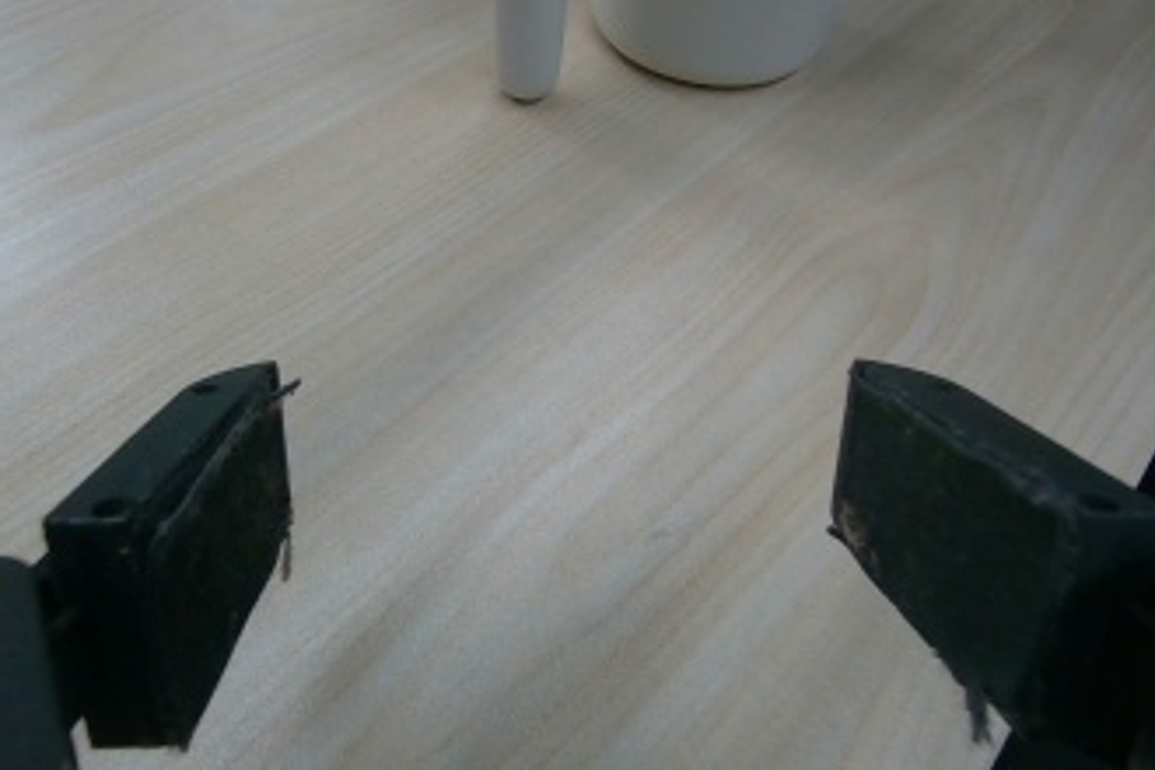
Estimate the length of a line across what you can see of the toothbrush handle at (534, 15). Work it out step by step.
Actual size: about 1.7 cm
Opposite edges: (498, 15), (565, 15)
Apparent size = 565 - 498 = 67 px
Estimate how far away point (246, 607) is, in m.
0.084
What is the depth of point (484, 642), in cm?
12.3
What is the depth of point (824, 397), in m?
0.154
